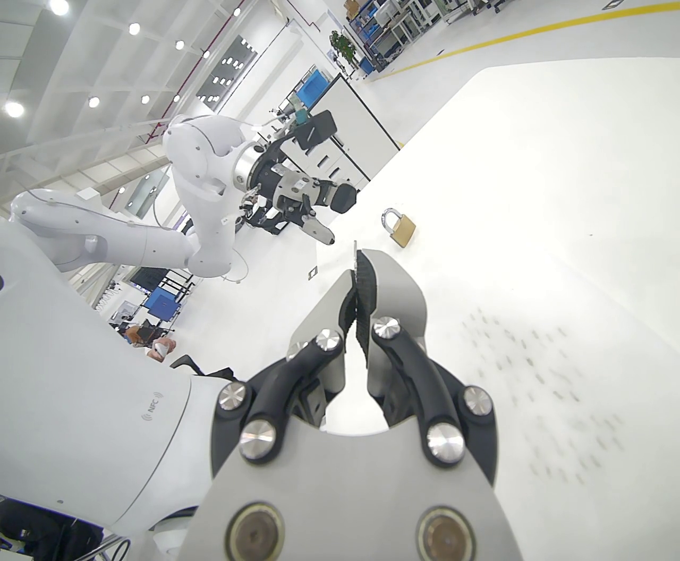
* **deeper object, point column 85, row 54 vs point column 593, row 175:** Point column 85, row 54.
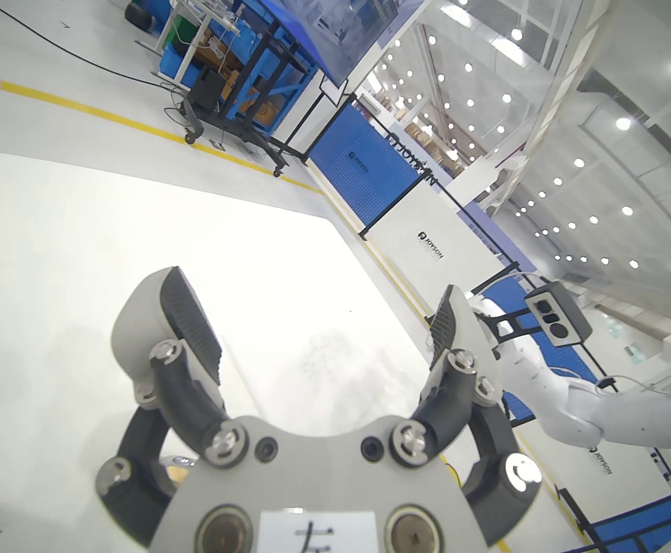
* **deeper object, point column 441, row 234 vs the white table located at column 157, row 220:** Point column 441, row 234.
